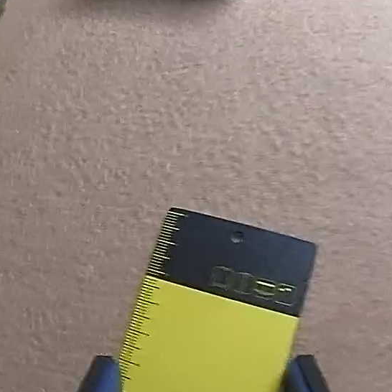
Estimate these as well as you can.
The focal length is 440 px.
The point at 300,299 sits 0.128 m from the camera.
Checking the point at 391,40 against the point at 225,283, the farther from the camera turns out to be the point at 391,40.
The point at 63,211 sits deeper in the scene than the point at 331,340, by 0.038 m.
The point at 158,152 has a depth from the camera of 0.161 m.
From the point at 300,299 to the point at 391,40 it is 0.110 m.
